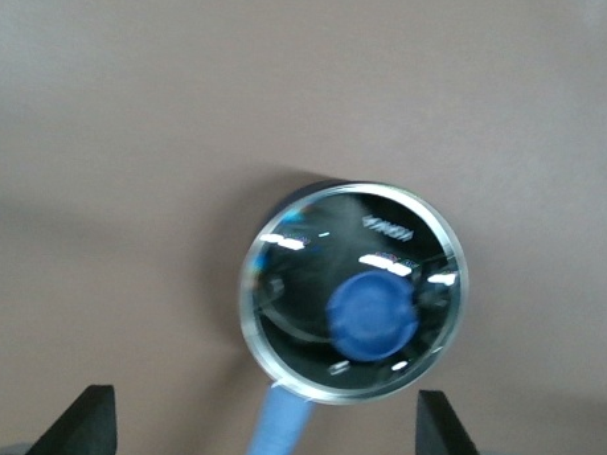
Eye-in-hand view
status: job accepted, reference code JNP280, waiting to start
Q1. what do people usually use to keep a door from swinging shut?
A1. a doorstop.

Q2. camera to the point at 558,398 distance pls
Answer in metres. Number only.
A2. 0.521

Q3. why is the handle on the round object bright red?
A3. it isn't red, it's blue.

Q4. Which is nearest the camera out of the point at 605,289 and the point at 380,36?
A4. point at 380,36

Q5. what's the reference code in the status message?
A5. it's JNP280.

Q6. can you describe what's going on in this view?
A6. the camera is looking down at a round, shiny glass-like lid with a silver rim, a blue knob in the middle and a blue handle sticking out toward the bottom. it sits on a plain beige-brown surface, and two dark gripper fingers show at the bottom edge. the picture is a bit blurry.

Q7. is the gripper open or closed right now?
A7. it's open, with a wide gap between the two fingers.

